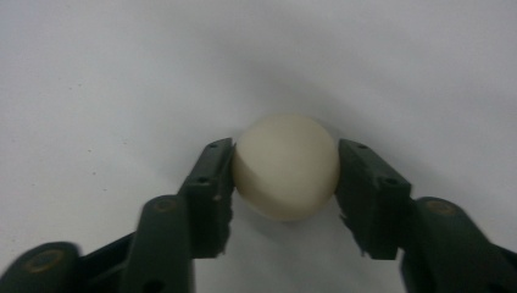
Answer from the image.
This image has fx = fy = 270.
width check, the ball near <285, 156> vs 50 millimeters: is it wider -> no
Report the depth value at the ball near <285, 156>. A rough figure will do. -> 84 millimeters
